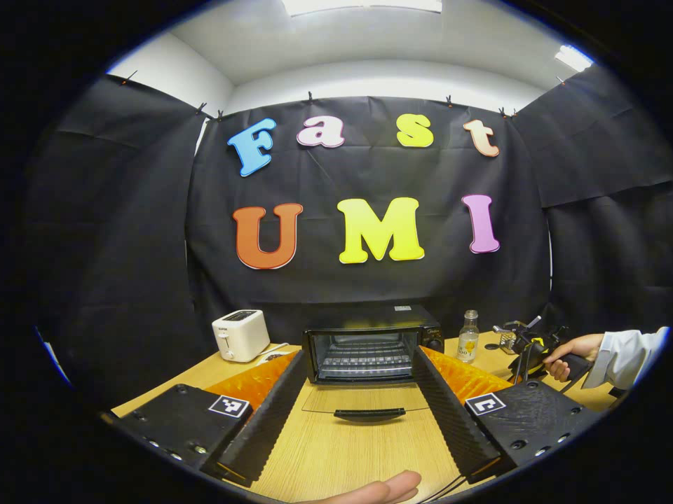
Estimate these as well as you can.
What is the depth value of the spot at pixel (249, 157)? Roughly is fine.
Answer: Approximately 36 in.
How far from the camera would you say the spot at pixel (388, 269) is? Roughly is fine.
Answer: Approximately 32 in.
distance camera the spot at pixel (320, 131)
Roughly is fine.
Answer: Approximately 36 in.
What's the distance from my viewpoint to the spot at pixel (357, 294)? Roughly is fine.
Answer: Approximately 32 in.
How far does the spot at pixel (453, 106) lie from the point of view of this shot? Roughly is fine.
Answer: Approximately 33 in.
